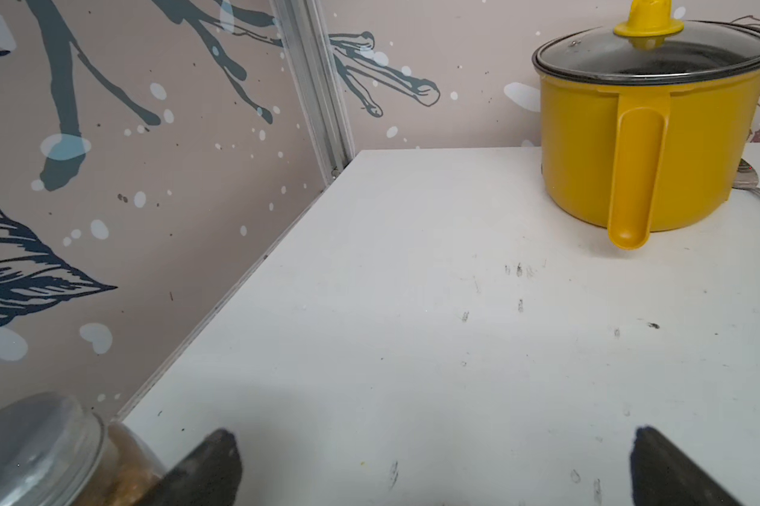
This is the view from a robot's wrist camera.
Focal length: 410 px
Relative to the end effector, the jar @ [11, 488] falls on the left.
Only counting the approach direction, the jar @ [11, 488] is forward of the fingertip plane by 0.2in.
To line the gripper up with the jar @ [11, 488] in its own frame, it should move 4.5in to the left and 1.0in down.
